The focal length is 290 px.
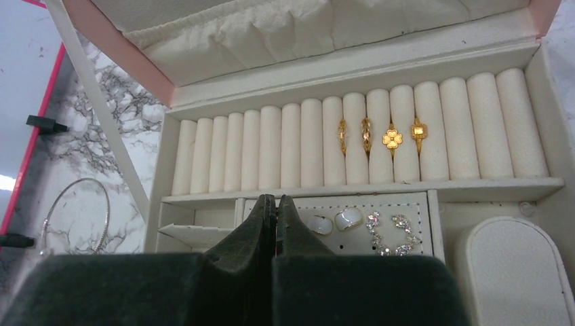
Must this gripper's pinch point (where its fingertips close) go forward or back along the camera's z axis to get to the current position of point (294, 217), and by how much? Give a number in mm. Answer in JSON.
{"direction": "back", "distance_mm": 39}

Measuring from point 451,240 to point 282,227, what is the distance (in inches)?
4.37

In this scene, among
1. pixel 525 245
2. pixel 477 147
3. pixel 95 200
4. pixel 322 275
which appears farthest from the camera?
pixel 95 200

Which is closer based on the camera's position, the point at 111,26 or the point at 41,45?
the point at 111,26

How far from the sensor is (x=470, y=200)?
15.8 centimetres

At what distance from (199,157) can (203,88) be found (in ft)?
0.163

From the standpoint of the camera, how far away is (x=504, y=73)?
0.148 m

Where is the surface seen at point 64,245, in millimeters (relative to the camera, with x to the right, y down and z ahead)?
(-265, 95, 342)

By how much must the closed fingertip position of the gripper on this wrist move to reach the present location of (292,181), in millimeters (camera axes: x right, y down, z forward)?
(7, -9, 29)

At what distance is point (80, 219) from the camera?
13.53 inches

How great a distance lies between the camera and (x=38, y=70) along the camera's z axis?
0.394 meters

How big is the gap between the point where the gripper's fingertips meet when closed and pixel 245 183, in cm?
4.7

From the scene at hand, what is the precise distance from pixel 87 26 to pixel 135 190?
0.319 feet

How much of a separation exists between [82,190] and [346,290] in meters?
0.417

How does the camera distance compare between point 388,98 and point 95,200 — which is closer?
point 388,98

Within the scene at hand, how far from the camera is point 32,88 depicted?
387 mm

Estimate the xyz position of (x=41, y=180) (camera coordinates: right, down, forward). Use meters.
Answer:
(-0.337, 0.021, 0.394)

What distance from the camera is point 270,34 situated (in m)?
0.162

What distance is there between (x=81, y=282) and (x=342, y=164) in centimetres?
15.0

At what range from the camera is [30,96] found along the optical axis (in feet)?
1.260

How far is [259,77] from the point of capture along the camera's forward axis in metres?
0.194

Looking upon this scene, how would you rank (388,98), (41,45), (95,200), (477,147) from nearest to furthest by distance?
1. (477,147)
2. (388,98)
3. (95,200)
4. (41,45)

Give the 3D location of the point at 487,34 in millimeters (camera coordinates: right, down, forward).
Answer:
(99, -64, 144)

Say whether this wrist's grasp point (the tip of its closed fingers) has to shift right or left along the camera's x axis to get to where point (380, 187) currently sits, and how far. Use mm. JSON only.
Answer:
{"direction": "right", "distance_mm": 52}

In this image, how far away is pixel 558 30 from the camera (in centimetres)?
20.7

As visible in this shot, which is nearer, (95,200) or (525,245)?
(525,245)

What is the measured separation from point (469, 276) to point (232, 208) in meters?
0.142
